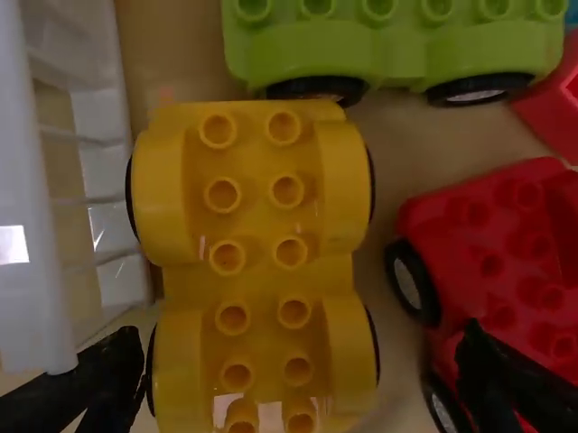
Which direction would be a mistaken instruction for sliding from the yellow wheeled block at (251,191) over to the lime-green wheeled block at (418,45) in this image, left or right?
left
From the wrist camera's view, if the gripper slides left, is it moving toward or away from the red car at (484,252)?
away from
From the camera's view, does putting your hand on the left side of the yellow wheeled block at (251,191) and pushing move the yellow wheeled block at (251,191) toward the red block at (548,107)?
yes
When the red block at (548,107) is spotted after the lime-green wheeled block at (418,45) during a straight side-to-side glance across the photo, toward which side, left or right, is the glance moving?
right
